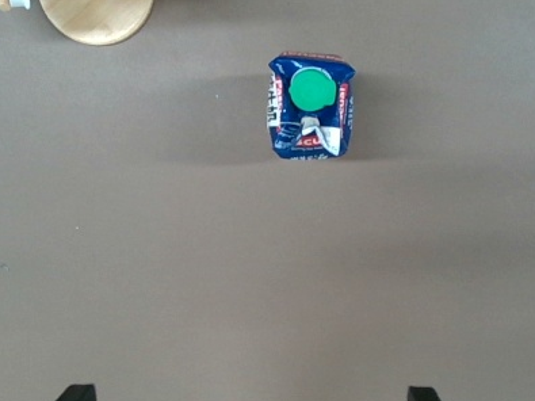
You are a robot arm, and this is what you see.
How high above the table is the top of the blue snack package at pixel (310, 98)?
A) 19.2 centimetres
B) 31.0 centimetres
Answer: A
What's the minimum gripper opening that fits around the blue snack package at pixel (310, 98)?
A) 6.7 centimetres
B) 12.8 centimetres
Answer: A
